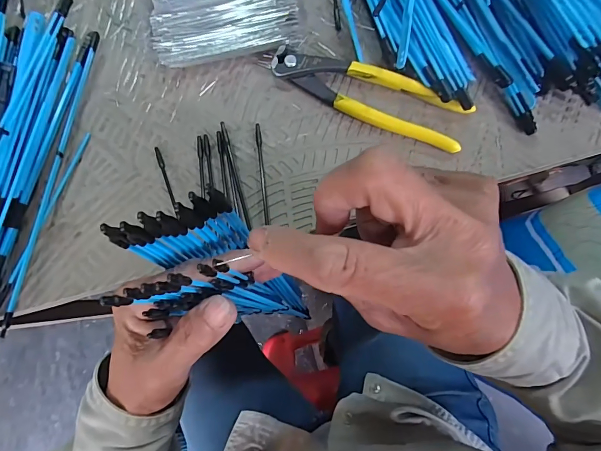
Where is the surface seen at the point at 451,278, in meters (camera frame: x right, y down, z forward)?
(0.050, 0.017, 0.120)

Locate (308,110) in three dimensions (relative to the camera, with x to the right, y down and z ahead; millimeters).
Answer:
(6, -98, 308)

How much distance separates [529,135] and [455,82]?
74 millimetres

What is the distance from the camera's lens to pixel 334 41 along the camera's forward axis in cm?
32.0

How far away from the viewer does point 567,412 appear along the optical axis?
0.198 meters

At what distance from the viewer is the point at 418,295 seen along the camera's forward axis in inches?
4.74

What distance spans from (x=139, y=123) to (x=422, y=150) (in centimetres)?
24.2

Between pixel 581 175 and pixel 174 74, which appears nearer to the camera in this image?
pixel 174 74

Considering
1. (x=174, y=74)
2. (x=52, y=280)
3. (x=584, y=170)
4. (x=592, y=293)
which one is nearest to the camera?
(x=592, y=293)

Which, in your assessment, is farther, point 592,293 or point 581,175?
point 581,175

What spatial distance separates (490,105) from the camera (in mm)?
301

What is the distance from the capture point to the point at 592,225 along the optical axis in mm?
478

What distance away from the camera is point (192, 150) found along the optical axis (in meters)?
0.305

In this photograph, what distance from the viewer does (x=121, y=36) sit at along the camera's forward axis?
1.088 feet

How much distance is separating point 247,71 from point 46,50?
0.521 ft

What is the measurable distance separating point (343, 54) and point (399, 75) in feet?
0.183

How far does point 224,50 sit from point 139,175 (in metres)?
0.134

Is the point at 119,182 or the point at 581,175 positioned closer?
the point at 119,182

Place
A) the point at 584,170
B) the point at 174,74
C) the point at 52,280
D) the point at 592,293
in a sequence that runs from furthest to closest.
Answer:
the point at 584,170
the point at 174,74
the point at 52,280
the point at 592,293

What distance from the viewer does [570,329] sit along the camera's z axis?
0.191 meters

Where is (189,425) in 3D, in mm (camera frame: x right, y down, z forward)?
(-151, 270, 488)

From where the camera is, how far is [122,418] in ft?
0.672

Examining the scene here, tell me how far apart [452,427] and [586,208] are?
0.351m
